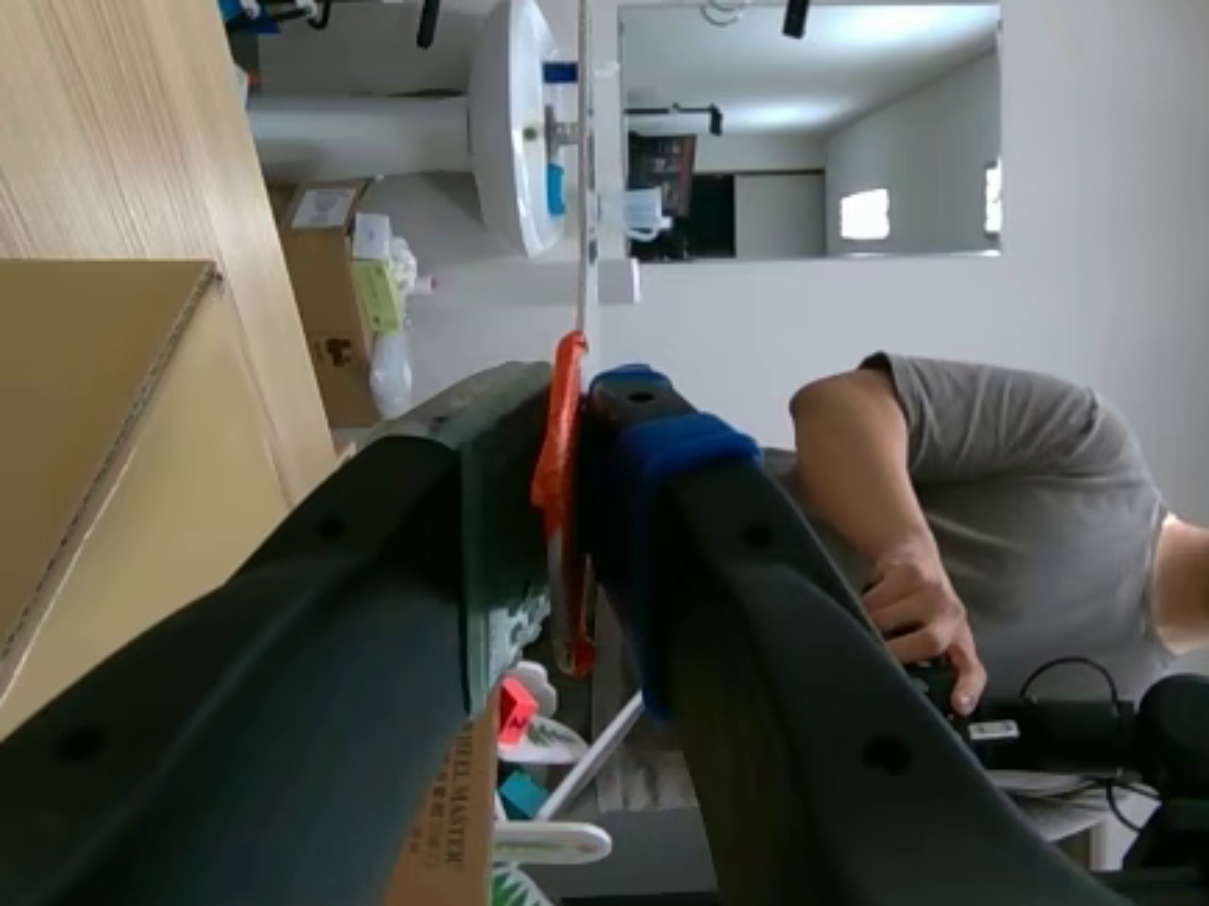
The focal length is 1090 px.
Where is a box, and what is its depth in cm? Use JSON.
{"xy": [318, 220], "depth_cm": 202.8}
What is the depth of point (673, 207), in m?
2.557
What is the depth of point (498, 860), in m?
0.685
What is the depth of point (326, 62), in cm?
229.7
